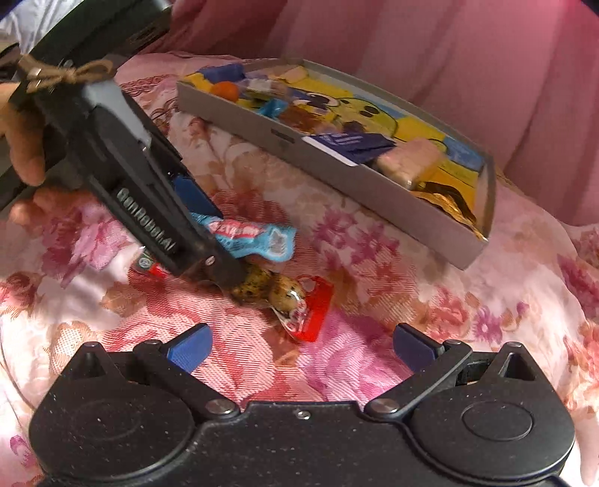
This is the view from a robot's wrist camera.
* **camera range to the spot at (386, 218):** 8.4 inches
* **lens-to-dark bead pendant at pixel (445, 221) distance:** not found
* **the spot at (398, 49)–the tray at pixel (337, 176) distance:** 19.0 inches
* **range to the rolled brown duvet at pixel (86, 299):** rolled brown duvet not found
* **range to the spot at (483, 310):** 7.8 inches
